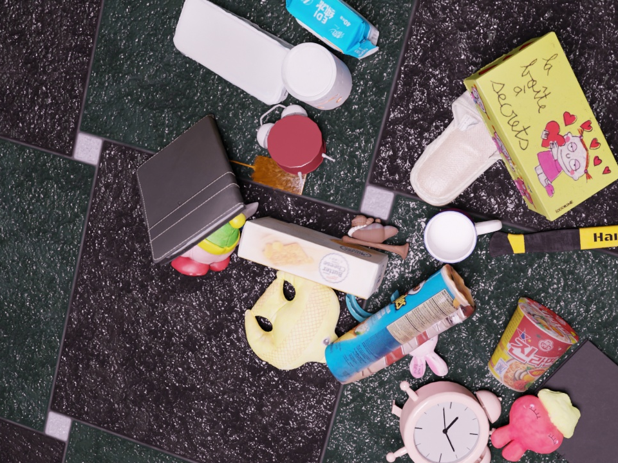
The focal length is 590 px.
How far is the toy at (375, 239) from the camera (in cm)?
90.7
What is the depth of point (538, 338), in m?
0.817
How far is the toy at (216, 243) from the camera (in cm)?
90.8
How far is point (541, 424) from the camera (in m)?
0.854
